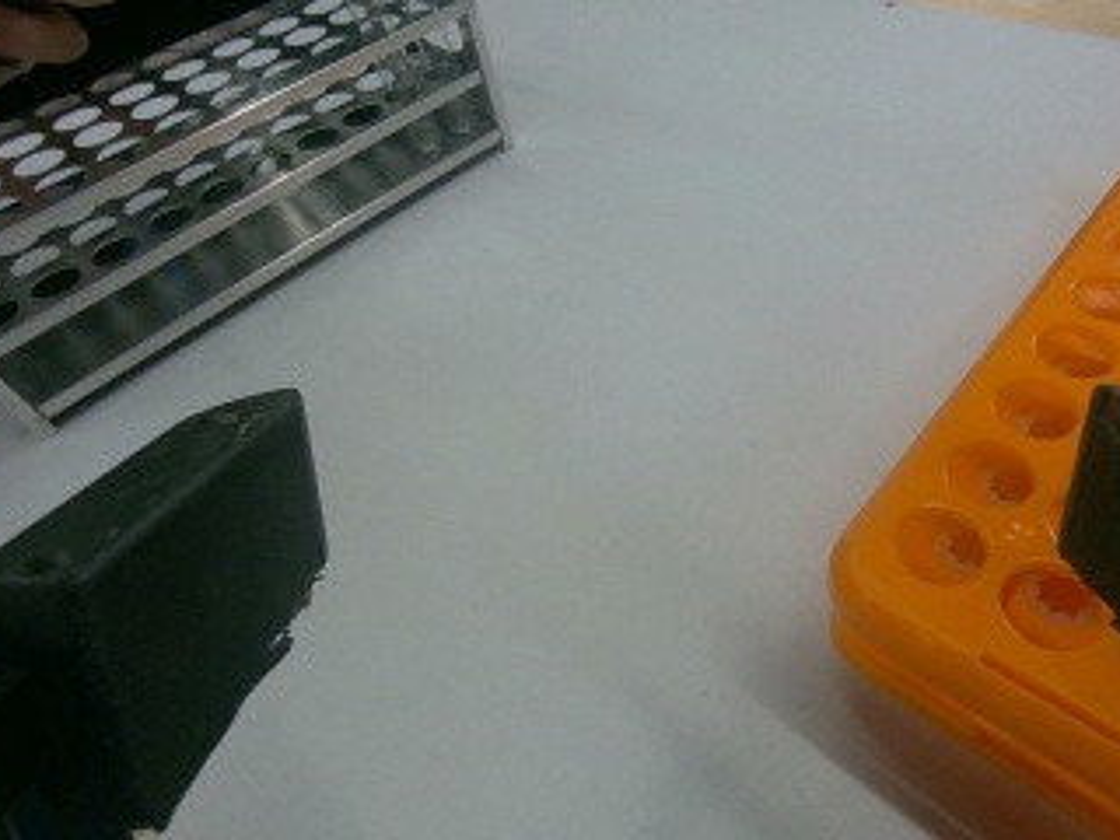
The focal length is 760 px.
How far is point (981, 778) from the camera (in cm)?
16.8
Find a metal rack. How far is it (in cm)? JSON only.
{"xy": [61, 292], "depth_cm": 28.9}
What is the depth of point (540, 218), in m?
0.337
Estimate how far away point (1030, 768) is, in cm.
14.7
